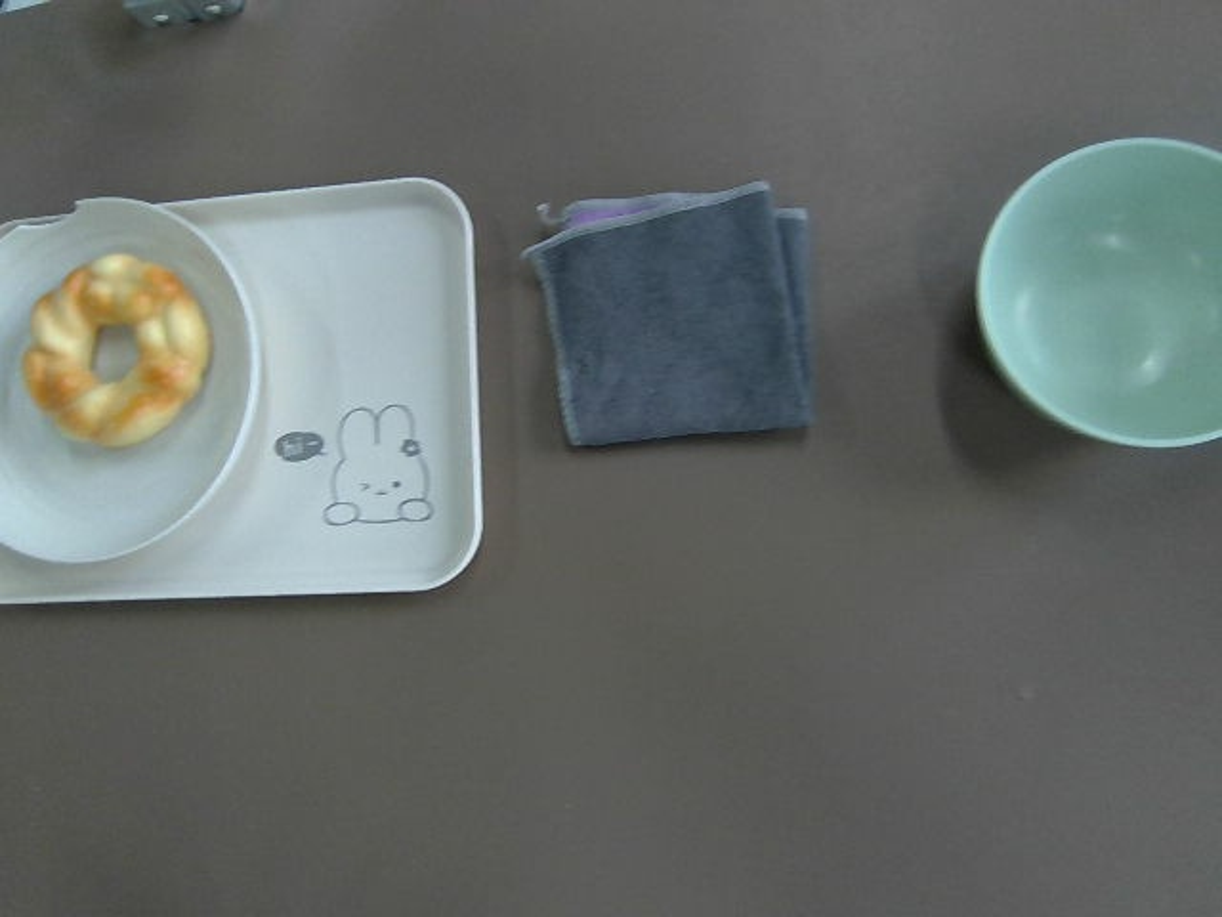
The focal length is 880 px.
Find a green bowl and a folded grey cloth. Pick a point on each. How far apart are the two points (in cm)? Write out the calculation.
Green bowl: pixel (1108, 287), depth ≈ 41.2 cm
Folded grey cloth: pixel (674, 314), depth ≈ 44.4 cm
Offset in the image plane ≈ 20.1 cm
Depth offset = 44.4 - 41.2 = 3.2 cm
Total distance = sqrt(offset in the image plane^2 + depth offset^2) = sqrt(20.1^2 + 3.2^2) = 20.4 cm
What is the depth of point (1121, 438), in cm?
37.3
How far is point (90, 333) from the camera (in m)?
0.480
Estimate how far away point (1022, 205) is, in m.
0.393
